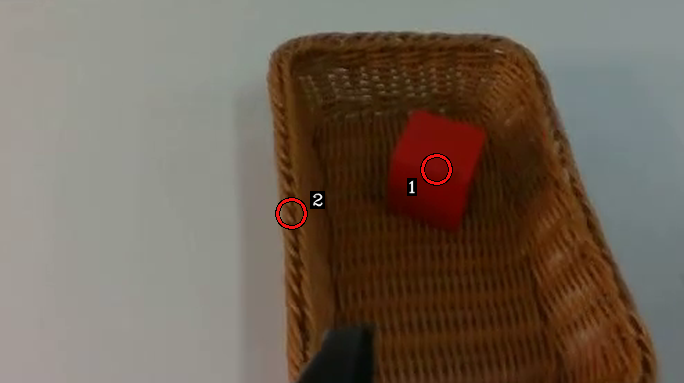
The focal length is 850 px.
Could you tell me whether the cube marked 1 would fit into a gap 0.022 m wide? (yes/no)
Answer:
No.
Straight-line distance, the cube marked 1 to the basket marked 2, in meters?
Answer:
0.091
